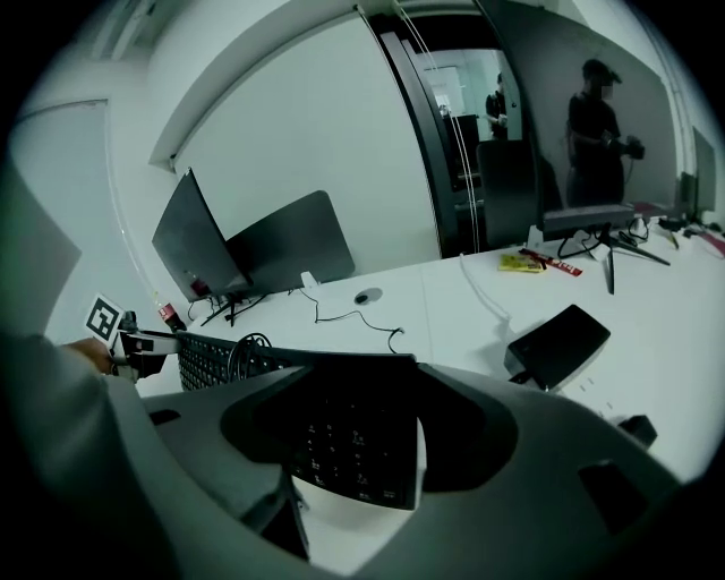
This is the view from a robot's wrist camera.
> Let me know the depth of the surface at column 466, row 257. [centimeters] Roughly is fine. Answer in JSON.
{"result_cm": 40}
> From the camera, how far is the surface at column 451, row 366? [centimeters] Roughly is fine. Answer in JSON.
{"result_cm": 18}
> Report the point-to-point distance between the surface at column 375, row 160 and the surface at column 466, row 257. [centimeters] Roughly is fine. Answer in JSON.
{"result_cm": 42}
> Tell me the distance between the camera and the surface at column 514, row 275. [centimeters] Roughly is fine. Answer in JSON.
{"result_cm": 27}
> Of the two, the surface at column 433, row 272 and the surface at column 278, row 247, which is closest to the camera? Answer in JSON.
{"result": "surface at column 433, row 272"}
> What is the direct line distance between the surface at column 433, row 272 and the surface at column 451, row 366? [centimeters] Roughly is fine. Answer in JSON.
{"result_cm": 25}
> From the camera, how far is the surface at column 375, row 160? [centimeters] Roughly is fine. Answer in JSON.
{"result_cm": 50}
